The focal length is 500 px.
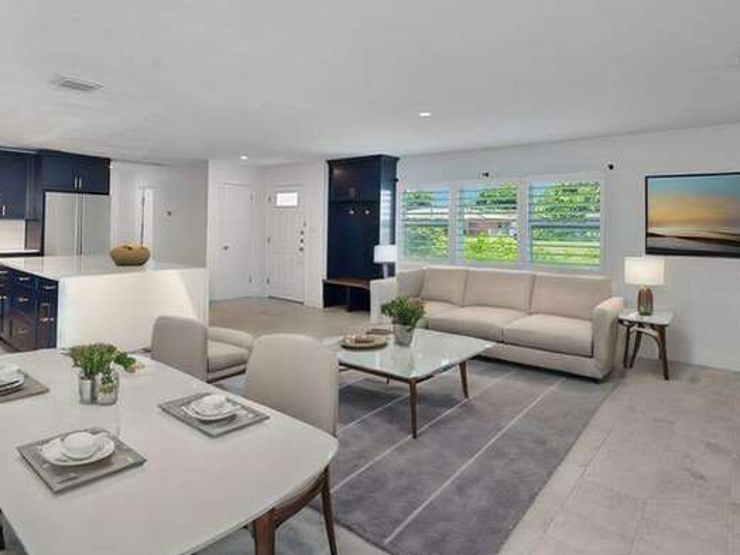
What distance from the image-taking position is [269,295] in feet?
29.9

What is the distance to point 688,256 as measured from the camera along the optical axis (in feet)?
18.2

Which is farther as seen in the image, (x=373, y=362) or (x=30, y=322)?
(x=30, y=322)

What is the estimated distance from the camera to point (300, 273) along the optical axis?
338 inches

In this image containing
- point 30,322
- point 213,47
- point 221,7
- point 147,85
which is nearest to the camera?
point 221,7

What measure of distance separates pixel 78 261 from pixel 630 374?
5.73m

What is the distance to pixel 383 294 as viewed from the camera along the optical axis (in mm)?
6180

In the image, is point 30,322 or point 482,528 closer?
point 482,528

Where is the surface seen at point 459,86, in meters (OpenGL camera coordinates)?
(0.65, 1.43, -3.80)

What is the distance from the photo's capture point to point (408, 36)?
9.27 feet

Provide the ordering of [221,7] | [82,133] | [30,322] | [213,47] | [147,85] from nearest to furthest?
1. [221,7]
2. [213,47]
3. [147,85]
4. [30,322]
5. [82,133]

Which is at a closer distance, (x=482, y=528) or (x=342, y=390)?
(x=482, y=528)

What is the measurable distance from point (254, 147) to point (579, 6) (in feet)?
16.0

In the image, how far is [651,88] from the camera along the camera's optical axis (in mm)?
3918

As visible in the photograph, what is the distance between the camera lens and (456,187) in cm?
696

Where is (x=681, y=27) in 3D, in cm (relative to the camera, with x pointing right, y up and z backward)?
(162, 132, -279)

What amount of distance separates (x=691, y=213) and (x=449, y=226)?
8.84 feet

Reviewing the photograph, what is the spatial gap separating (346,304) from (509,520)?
603cm

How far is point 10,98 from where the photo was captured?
3.94 m

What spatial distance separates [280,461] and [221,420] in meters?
0.35

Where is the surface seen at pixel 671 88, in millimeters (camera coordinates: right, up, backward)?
(2194, 1403, -3917)

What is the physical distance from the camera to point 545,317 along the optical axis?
17.9 ft

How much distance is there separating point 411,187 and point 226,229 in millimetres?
3297
